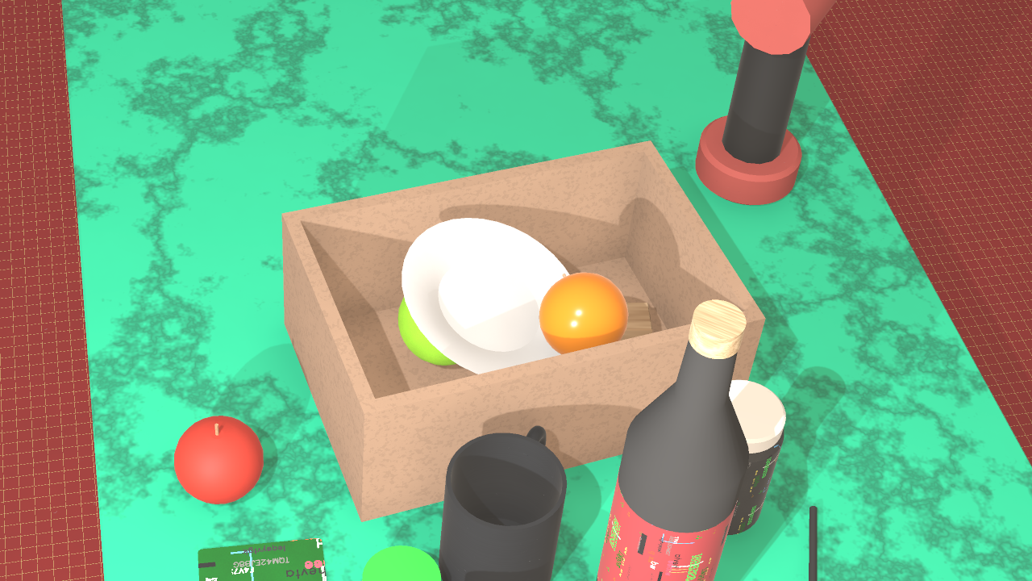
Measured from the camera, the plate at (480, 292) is 1.23 m away.
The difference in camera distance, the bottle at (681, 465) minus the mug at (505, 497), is -0.19 m.
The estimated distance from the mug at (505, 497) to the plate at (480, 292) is 0.16 m.
